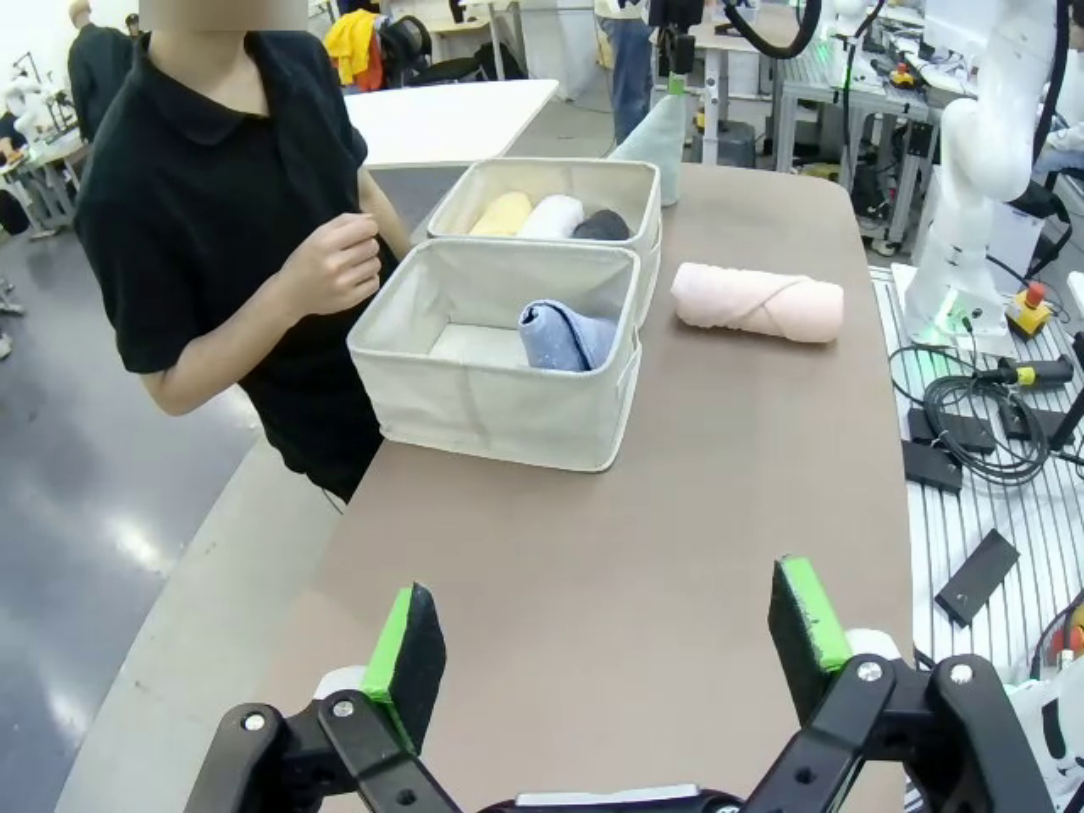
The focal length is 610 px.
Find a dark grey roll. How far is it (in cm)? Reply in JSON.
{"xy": [602, 224], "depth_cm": 84.7}
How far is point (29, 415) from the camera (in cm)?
225.6
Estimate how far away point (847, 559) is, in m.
0.540
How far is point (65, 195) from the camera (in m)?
3.474
